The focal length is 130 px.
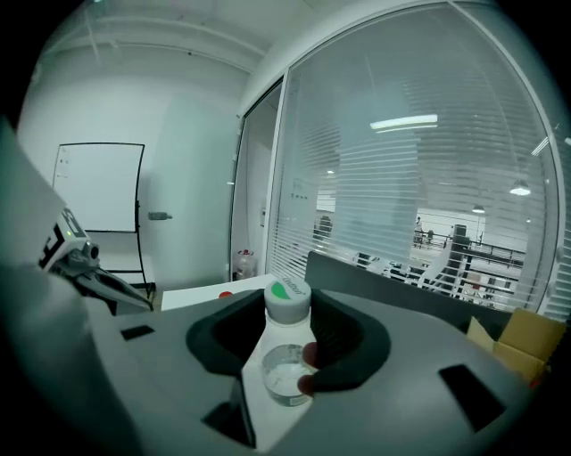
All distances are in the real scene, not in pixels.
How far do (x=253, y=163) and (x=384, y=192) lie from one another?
1.919 m

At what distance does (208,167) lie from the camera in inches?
52.01

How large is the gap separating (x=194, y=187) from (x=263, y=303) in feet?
5.160

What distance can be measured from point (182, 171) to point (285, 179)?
3.785ft

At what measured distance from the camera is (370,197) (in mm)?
444

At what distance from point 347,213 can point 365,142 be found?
293mm

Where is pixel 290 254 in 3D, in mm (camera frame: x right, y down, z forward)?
(20, 175, 744)

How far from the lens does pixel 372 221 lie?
44.0 cm

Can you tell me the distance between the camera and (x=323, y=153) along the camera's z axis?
23.23 inches

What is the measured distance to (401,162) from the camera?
0.346m

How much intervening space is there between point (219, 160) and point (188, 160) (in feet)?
1.171

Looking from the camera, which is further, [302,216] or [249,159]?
[249,159]

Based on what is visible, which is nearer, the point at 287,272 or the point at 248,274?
the point at 287,272

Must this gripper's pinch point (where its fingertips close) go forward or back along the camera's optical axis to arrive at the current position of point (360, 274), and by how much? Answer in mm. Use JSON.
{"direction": "forward", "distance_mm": 290}

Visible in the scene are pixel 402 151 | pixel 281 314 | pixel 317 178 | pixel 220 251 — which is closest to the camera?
pixel 281 314

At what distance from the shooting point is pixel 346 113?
47.2 centimetres

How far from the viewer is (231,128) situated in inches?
55.80

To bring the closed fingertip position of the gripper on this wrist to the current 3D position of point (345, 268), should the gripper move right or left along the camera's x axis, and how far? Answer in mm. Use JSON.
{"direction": "right", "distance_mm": 216}

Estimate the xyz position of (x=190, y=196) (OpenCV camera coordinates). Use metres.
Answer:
(-1.019, -0.286, 1.229)

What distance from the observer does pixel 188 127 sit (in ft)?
3.561

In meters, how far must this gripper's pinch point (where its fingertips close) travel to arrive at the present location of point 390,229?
0.461

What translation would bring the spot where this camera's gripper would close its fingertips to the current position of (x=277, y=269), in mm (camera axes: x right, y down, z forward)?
(-55, 239, 715)

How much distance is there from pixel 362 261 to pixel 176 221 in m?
1.590

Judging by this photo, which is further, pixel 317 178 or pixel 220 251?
pixel 220 251

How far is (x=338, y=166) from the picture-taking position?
53.7 centimetres

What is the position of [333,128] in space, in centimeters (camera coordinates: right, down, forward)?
(21.8, -44.6, 53.6)

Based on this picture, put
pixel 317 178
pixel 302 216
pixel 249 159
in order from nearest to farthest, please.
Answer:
1. pixel 317 178
2. pixel 302 216
3. pixel 249 159
